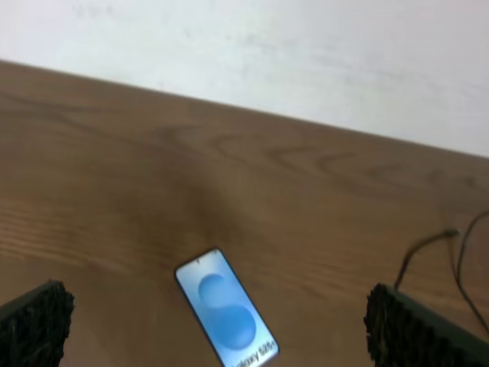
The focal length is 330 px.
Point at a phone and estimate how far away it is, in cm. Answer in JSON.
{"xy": [235, 329], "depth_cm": 42.3}
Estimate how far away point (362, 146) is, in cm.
66.6
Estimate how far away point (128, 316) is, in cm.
41.0
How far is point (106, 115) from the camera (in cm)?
57.5
